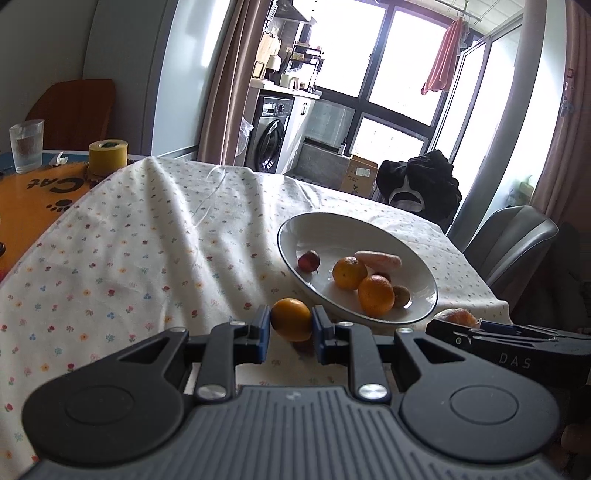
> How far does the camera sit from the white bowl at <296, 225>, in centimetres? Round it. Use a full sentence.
Measured from the camera, the white bowl at <296, 225> is 35 centimetres away.
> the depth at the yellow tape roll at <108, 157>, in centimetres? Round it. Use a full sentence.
The depth of the yellow tape roll at <108, 157> is 39 centimetres.
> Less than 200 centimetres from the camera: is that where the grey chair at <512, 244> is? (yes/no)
yes
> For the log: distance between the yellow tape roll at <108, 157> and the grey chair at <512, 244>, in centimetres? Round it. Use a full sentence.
The straight-line distance between the yellow tape roll at <108, 157> and the grey chair at <512, 244> is 139 centimetres.
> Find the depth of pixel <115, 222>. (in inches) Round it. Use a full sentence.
The range from the camera to pixel <115, 222> is 12 inches.
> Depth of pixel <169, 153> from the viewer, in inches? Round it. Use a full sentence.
The camera sees pixel <169, 153> at a depth of 39 inches.
